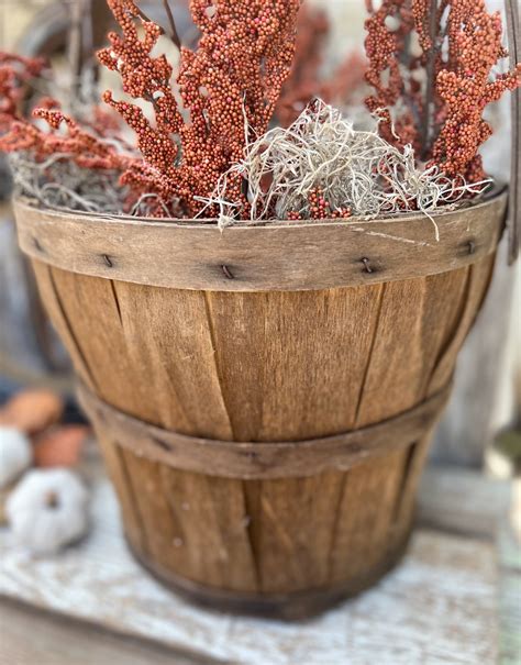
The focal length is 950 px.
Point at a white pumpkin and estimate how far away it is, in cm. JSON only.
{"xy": [47, 510], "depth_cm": 68.9}
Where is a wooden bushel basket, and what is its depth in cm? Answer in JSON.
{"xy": [264, 387], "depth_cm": 53.9}
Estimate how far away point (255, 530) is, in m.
0.604
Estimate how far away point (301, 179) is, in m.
0.512
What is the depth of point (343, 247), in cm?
49.8
